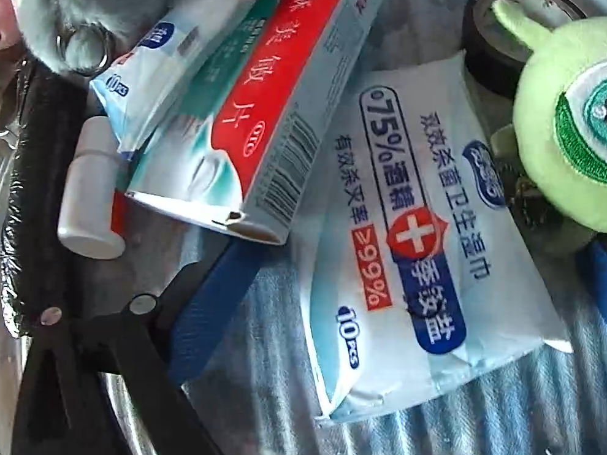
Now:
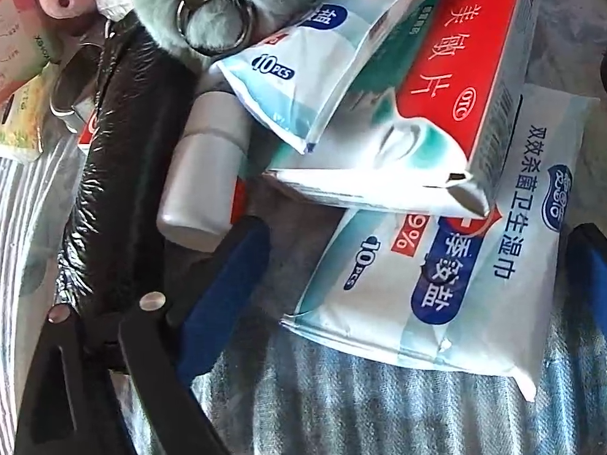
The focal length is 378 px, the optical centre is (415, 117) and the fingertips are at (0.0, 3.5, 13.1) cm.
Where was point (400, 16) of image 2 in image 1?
[216, 31]
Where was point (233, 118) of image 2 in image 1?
[108, 136]
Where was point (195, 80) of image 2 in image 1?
[85, 97]
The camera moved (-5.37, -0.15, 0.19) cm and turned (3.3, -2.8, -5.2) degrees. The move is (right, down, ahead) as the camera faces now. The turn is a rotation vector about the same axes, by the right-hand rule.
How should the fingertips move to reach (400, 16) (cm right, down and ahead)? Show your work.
Match in image 1: (216, 31)
Lens distortion: too large to triangulate
Depth by eye ≈ 11.4 cm
Right of the camera ≈ -0.5 cm
Down from the camera ≈ -3.2 cm
From the fingertips = (right, down, depth) - fingertips = (-0.5, -3.2, 11.4) - (0.0, 3.5, 13.1) = (-0.5, -6.7, -1.7) cm
Would the fingertips close on that exact spot? no
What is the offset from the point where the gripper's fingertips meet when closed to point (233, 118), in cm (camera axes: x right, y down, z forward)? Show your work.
Match in image 1: (108, 136)
Lens distortion: too large to triangulate
Depth by eye ≈ 11.1 cm
Right of the camera ≈ -5.8 cm
Down from the camera ≈ 0.0 cm
From the fingertips = (right, down, depth) - fingertips = (-5.8, 0.0, 11.1) - (0.0, 3.5, 13.1) = (-5.8, -3.5, -2.0) cm
Would the fingertips close on that exact spot? no
